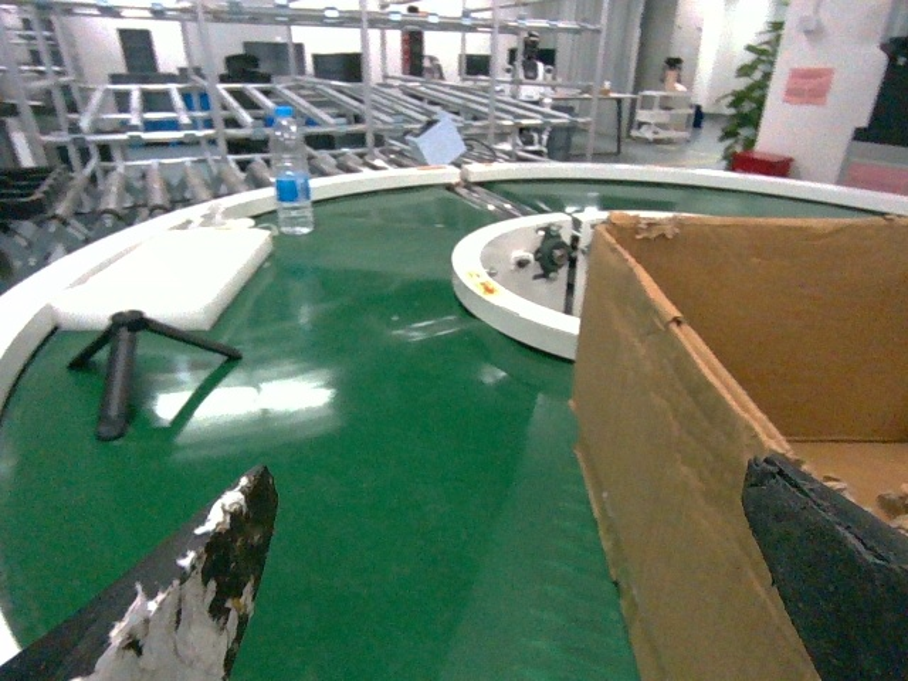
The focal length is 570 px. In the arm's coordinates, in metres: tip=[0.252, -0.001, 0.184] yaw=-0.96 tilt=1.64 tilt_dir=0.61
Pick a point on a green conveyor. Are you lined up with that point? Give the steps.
Green conveyor: pixel (369, 424)
Where the gripper would land, going straight down: below the picture
Offset right in the picture ≈ -0.095 m
Offset up in the picture ≈ 0.366 m
Picture right, in the arm's axes = (cos(yaw), sin(yaw)) = (cos(-0.96), sin(-0.96)) = (0.574, -0.819)
Picture up, in the arm's axes = (-sin(yaw), cos(yaw)) = (0.819, 0.574)
Move = offset right × picture right + offset up × picture up = -0.095 × (0.574, -0.819) + 0.366 × (0.819, 0.574) = (0.245, 0.288) m
Target = tip + move = (0.252, -0.001) + (0.245, 0.288) = (0.497, 0.287) m
Length of the move = √(0.245² + 0.288²) = 0.378 m
Lined up (within 0.02 m)? 0.378 ≥ 0.02, so no
